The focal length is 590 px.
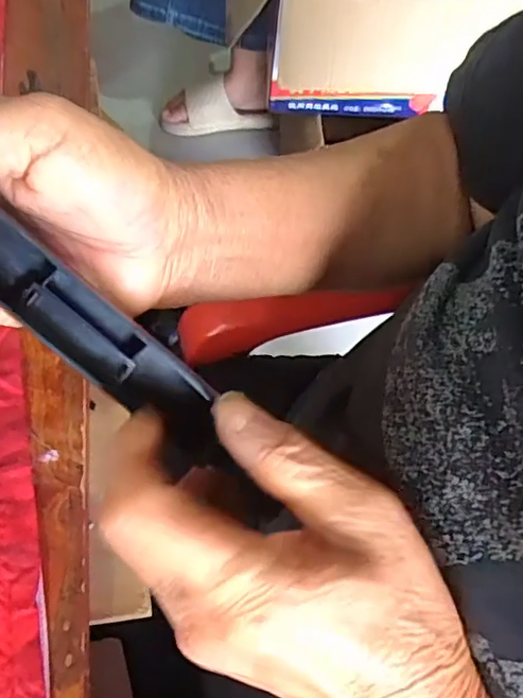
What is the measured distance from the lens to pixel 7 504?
316 mm

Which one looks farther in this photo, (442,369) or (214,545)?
(442,369)

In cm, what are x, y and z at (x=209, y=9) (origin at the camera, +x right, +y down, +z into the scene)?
(-9.1, -55.8, 102.0)

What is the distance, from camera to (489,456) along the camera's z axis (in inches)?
7.81

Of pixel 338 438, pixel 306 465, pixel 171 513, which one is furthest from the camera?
pixel 338 438

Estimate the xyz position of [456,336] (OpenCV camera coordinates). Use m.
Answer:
(0.073, -0.003, 0.236)

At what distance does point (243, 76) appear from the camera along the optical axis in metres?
1.100

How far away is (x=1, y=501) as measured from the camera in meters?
0.317

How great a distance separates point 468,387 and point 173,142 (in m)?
1.028

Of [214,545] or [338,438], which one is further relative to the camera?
[338,438]

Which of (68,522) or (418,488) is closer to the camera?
(418,488)

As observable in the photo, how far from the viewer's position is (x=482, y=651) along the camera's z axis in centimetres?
19.1

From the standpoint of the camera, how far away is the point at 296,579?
0.537ft

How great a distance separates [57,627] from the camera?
0.949 ft

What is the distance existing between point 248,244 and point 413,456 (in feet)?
0.371

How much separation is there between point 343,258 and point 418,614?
0.591ft

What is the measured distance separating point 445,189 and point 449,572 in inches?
7.68

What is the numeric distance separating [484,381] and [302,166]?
0.432ft

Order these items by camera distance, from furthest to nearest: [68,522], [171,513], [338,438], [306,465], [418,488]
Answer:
[68,522], [338,438], [418,488], [306,465], [171,513]

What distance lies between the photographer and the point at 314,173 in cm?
28.7

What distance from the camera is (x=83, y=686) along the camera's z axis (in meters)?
0.283

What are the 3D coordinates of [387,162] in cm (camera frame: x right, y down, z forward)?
(5.9, -8.8, 30.1)

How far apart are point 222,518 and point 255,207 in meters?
0.143
